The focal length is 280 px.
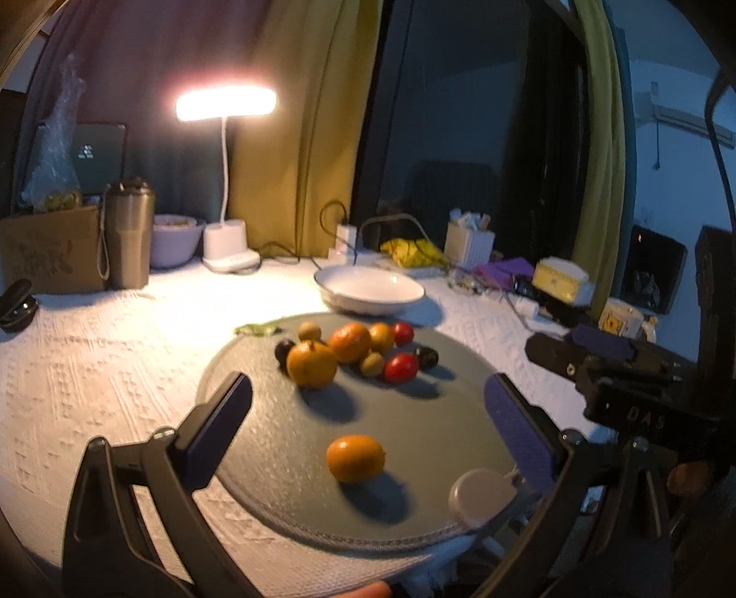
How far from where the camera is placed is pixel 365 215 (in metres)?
0.695

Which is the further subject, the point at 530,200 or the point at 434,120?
the point at 530,200

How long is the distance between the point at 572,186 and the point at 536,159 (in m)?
0.210

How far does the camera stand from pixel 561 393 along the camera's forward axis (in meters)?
0.277

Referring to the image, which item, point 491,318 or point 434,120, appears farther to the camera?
point 434,120

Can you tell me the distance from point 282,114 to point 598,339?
0.574 meters

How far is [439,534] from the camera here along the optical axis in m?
0.124

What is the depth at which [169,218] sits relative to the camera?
46.1cm

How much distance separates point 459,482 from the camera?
0.503 feet

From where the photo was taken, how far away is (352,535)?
121mm

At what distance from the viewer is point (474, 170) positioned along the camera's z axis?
2.785 feet

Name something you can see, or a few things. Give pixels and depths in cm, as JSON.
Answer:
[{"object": "round grey mat", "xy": [414, 428], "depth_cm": 21.3}, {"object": "empty white bowl", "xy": [368, 288], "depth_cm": 48.5}]

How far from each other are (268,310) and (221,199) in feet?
0.899

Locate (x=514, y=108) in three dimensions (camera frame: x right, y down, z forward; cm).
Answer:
(59.3, -75.3, 81.9)

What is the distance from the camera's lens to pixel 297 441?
0.183 meters

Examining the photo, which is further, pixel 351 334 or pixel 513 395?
pixel 351 334

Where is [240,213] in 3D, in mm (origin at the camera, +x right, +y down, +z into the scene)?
(-258, -174, 525)

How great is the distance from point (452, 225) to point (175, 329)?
63.5cm
